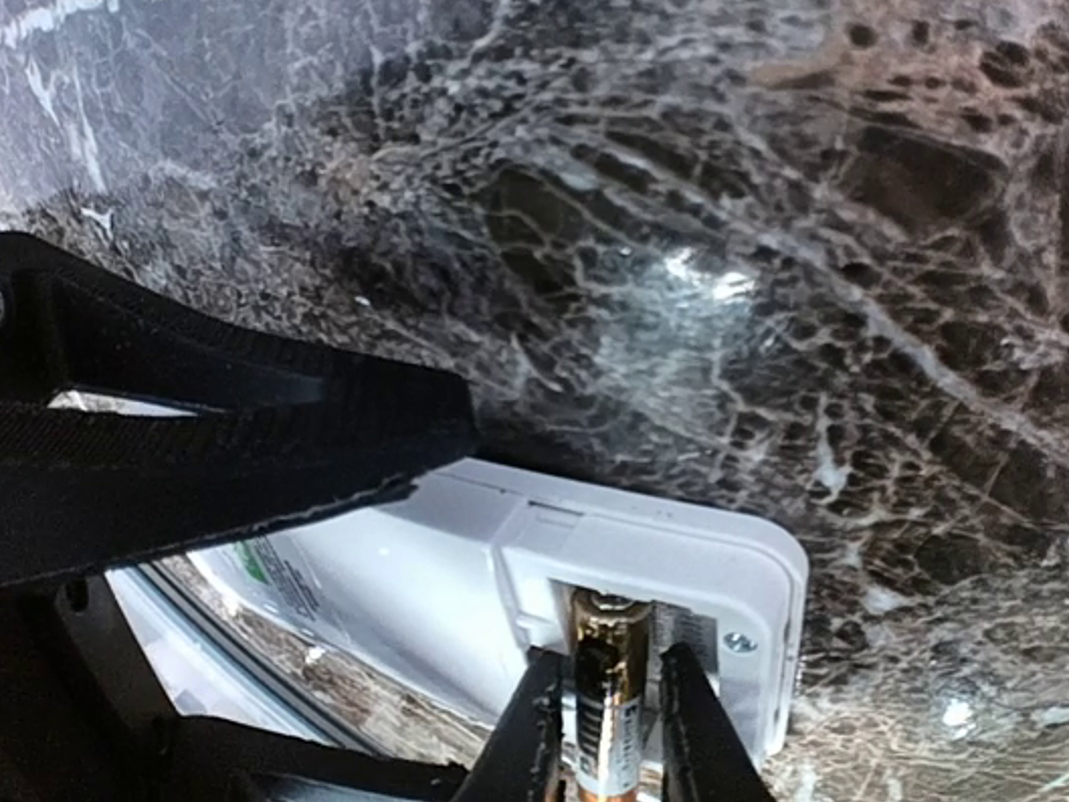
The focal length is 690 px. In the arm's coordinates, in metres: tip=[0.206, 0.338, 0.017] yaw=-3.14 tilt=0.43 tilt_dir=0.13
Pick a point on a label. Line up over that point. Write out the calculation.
Label: pixel (609, 764)
Spot straight below the gripper: (611, 673)
Offset right in the image ≈ 0.004 m
Offset up in the image ≈ -0.010 m
Image right, in the arm's axes = (cos(yaw), sin(yaw)) = (cos(-3.14), sin(-3.14)) = (-1.000, -0.002)
Image up, in the arm's axes = (-sin(yaw), cos(yaw)) = (0.002, -1.000)
Move = offset right × image right + offset up × image up = 0.004 × (-1.000, -0.002) + (-0.010) × (0.002, -1.000) = (-0.004, 0.010) m
New position = tip + move = (0.206, 0.338) + (-0.004, 0.010) = (0.202, 0.348) m
Length of the move = √((-0.004)² + 0.010²) = 0.011 m
Already lined up (within 0.02 m)? 0.011 < 0.02, so yes
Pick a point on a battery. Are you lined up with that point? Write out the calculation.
Battery: pixel (613, 625)
Spot straight below the gripper: (611, 673)
Offset right in the image ≈ 0.002 m
Offset up in the image ≈ 0.019 m
Image right, in the arm's axes = (cos(yaw), sin(yaw)) = (cos(-3.14), sin(-3.14)) = (-1.000, -0.002)
Image up, in the arm's axes = (-sin(yaw), cos(yaw)) = (0.002, -1.000)
Move = offset right × image right + offset up × image up = 0.002 × (-1.000, -0.002) + 0.019 × (0.002, -1.000) = (-0.002, -0.019) m
New position = tip + move = (0.206, 0.338) + (-0.002, -0.019) = (0.204, 0.319) m
Length of the move = √((-0.002)² + (-0.019)²) = 0.019 m
Lined up (within 0.02 m)? 0.019 < 0.02, so yes
